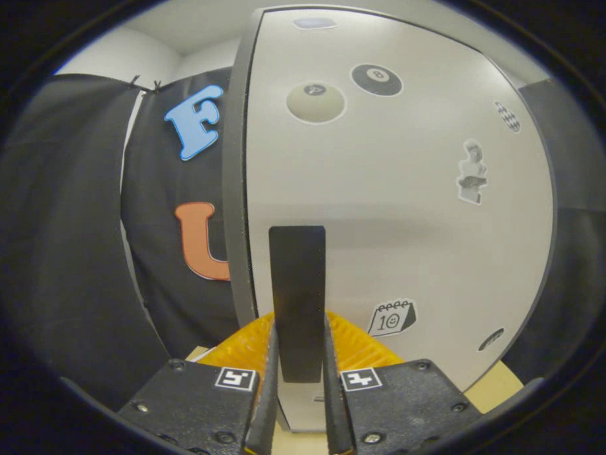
* **range the spot at (267, 149) to the spot at (433, 186) (mm):** 134
* **the spot at (164, 232) depth (from camera) (mm):** 660
* **the flat black handle at (297, 287)/the spot at (433, 186) closer to camera:** flat black handle at (297, 287)
* **depth offset the spot at (124, 211) relative to the spot at (267, 149) (mm):** 480
* **depth gap the spot at (116, 233) vs the spot at (418, 343) (mm):** 428
* **depth of the spot at (152, 199) (mm):** 656
* **3D dist the flat black handle at (297, 287) to the spot at (124, 211) (mm):** 870
